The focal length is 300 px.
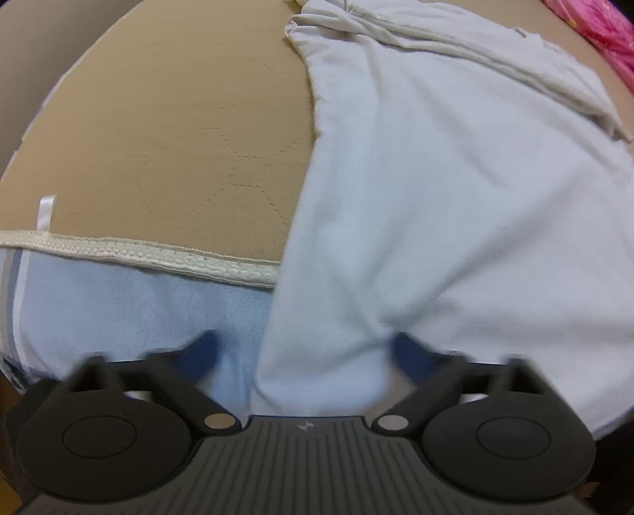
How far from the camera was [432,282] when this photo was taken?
0.155 metres

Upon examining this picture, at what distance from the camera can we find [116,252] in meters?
0.164

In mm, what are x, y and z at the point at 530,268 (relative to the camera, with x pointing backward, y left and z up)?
(-156, -148, -2)

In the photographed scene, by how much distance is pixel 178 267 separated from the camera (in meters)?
0.162

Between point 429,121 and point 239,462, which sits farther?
point 429,121

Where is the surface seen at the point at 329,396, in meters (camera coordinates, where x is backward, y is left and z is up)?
(-0.152, -0.012, -0.073)

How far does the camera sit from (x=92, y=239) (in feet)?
0.552

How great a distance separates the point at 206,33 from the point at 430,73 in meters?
0.253

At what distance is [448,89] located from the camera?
7.85 inches

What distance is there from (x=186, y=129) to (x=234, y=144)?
4.8cm

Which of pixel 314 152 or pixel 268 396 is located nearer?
pixel 268 396

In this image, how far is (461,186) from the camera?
16.8cm

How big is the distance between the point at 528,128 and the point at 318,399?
0.899 feet

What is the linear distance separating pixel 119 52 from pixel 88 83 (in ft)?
0.218

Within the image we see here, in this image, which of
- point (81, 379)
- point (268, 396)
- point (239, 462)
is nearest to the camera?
point (239, 462)

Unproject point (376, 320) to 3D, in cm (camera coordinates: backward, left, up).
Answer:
(-16.1, -3.8, -3.1)

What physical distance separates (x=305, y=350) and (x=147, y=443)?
0.113m

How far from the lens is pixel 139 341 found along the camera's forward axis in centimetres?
15.4

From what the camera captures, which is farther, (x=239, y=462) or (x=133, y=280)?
(x=133, y=280)

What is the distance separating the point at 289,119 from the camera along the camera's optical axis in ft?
0.647

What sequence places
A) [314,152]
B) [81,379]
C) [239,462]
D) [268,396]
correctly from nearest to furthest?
1. [239,462]
2. [81,379]
3. [268,396]
4. [314,152]

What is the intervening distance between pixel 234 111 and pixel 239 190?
0.254ft

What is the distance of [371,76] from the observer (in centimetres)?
20.4
